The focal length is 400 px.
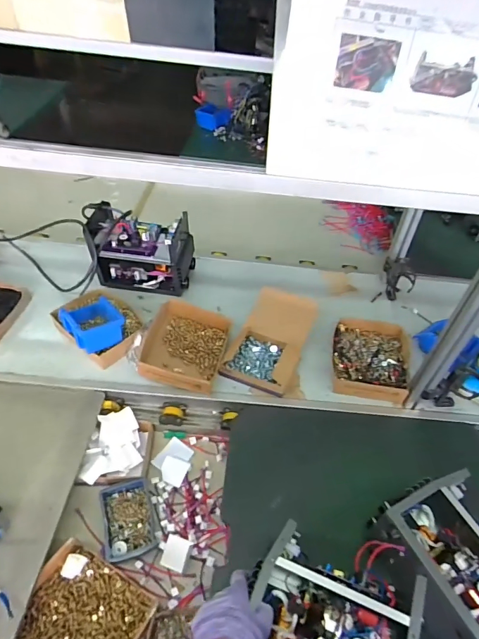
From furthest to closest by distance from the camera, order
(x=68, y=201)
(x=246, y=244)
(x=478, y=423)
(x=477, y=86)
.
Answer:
(x=68, y=201) → (x=246, y=244) → (x=478, y=423) → (x=477, y=86)

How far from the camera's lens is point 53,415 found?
3.128ft

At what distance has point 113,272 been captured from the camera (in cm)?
120.0

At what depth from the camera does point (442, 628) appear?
59.5 centimetres

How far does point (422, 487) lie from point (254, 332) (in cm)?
55.7

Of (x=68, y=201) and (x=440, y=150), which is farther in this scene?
(x=68, y=201)

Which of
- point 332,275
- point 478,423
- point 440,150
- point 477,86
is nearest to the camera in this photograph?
point 477,86

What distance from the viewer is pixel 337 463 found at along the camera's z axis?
89.1cm

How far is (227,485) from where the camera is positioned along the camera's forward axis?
2.653ft

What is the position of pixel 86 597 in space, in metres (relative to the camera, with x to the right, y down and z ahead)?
(-0.281, 0.516, 0.738)

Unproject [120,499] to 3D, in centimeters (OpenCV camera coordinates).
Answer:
(-25.1, 38.5, 85.5)

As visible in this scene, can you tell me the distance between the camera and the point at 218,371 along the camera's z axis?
39.55 inches

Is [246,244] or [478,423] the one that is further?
[246,244]

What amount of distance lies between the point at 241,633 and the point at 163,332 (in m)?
0.708

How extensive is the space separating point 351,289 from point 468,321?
619 millimetres

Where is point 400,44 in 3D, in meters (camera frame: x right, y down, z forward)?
(0.186, -0.314, 0.462)

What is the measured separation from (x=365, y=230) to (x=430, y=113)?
1.258 metres

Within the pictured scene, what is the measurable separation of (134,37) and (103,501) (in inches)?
39.30

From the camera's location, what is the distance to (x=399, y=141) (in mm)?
525

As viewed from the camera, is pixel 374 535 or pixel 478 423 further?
pixel 478 423

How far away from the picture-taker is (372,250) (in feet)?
5.309

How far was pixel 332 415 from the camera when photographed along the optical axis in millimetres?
949

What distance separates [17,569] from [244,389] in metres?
0.553
